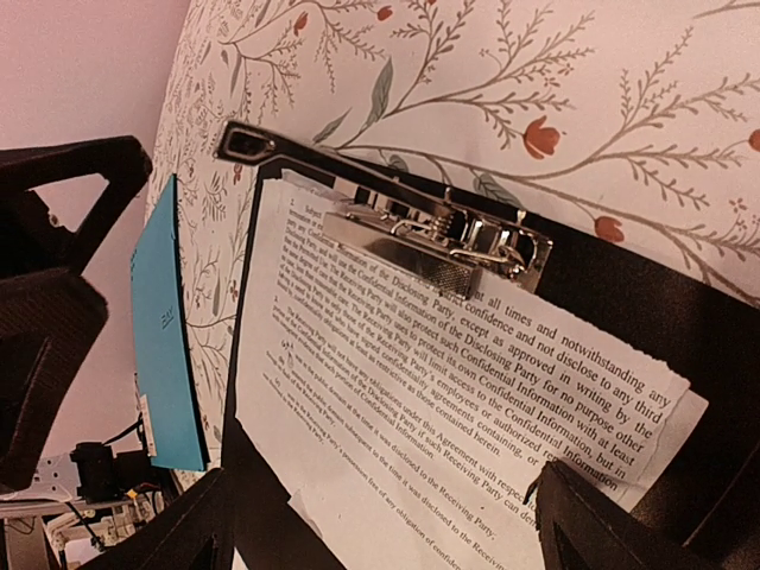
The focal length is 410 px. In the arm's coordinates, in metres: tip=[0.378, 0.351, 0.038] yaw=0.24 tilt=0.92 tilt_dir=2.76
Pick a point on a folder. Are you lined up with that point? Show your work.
Folder: pixel (692, 327)
Where the gripper would land if lowered vertically: (461, 456)
Error right in the picture ≈ 0.063 m
Error up in the picture ≈ 0.040 m
Picture right, in the arm's axes = (cos(yaw), sin(yaw)) = (cos(0.24), sin(0.24)) = (0.971, 0.238)
Picture up, in the arm's axes = (-sin(yaw), cos(yaw)) = (-0.238, 0.971)
Move = error right × picture right + error up × picture up = 0.063 × (0.971, 0.238) + 0.040 × (-0.238, 0.971) = (0.052, 0.054) m
Target = tip + move = (0.378, 0.351) + (0.052, 0.054) = (0.430, 0.405) m
Length of the move = √(0.052² + 0.054²) = 0.075 m
Lined up (within 0.02 m)? 0.075 ≥ 0.02, so no
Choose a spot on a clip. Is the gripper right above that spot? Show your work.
Clip: pixel (442, 240)
Where the gripper would land if lowered vertically: (461, 456)
Error right in the picture ≈ -0.003 m
Error up in the picture ≈ 0.065 m
Picture right, in the arm's axes = (cos(yaw), sin(yaw)) = (cos(0.24), sin(0.24)) = (0.971, 0.238)
Picture up, in the arm's axes = (-sin(yaw), cos(yaw)) = (-0.238, 0.971)
Move = error right × picture right + error up × picture up = -0.003 × (0.971, 0.238) + 0.065 × (-0.238, 0.971) = (-0.018, 0.062) m
Target = tip + move = (0.378, 0.351) + (-0.018, 0.062) = (0.360, 0.413) m
Length of the move = √((-0.018)² + 0.062²) = 0.065 m
Lined up (within 0.02 m)? 0.065 ≥ 0.02, so no
